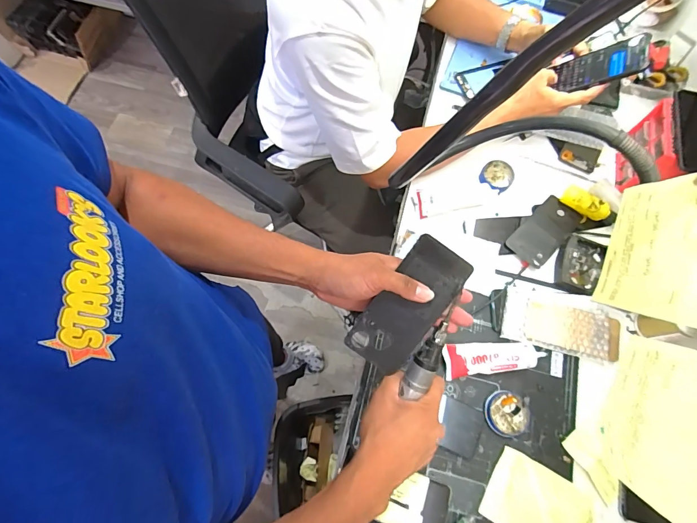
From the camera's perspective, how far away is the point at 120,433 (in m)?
0.176

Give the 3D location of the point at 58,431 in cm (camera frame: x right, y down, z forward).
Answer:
(-12.1, 7.1, 15.1)

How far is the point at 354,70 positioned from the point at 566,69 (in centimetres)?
42.0

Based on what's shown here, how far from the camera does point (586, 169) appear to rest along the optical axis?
0.699m

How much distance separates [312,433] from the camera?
1.039 meters

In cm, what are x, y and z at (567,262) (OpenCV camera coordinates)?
(37.9, 0.2, 62.8)

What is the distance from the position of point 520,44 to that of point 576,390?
0.648 m

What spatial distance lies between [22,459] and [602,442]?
0.686 meters

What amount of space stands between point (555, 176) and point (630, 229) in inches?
17.97

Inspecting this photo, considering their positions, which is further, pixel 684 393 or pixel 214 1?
pixel 214 1

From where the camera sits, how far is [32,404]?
0.145 metres

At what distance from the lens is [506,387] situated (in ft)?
1.885

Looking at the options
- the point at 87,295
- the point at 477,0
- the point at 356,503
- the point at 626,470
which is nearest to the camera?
the point at 87,295

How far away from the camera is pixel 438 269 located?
40.4cm

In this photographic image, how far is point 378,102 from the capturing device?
587 mm

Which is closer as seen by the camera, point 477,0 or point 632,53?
point 632,53

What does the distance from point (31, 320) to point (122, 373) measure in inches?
1.89

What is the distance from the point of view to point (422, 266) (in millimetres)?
403

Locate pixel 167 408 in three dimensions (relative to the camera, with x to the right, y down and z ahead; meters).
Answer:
(-0.105, 0.085, 0.209)

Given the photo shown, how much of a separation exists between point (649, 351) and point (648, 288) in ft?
0.174

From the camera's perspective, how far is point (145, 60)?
1699 millimetres

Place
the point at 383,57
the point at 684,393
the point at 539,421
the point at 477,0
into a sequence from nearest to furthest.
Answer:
the point at 684,393
the point at 539,421
the point at 383,57
the point at 477,0

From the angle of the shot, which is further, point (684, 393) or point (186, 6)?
point (186, 6)
